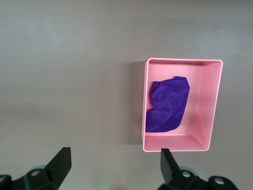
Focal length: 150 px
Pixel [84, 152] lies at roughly 63 cm from the camera.
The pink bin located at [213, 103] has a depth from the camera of 52 cm.
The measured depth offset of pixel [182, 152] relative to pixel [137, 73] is 9 cm.
